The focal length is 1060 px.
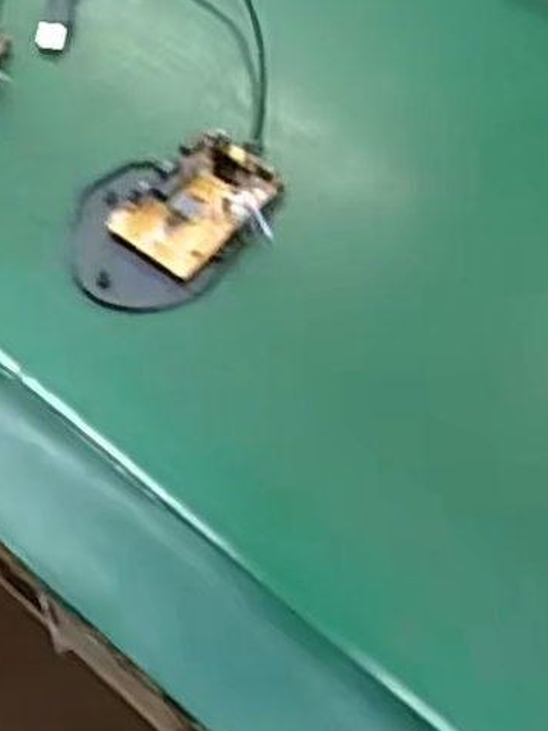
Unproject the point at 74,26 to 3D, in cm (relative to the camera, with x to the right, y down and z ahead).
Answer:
(-10.3, -17.4, 53.5)

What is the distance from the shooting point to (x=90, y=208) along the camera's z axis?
470 millimetres

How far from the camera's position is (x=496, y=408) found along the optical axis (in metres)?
0.742

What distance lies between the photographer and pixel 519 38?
64.7cm

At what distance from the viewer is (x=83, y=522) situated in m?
0.388

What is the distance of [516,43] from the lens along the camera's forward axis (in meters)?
0.649

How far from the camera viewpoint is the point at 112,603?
375mm

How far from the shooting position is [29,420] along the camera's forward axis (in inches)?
16.00

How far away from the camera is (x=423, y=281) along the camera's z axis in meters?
0.744

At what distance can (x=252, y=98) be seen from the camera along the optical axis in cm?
52.7
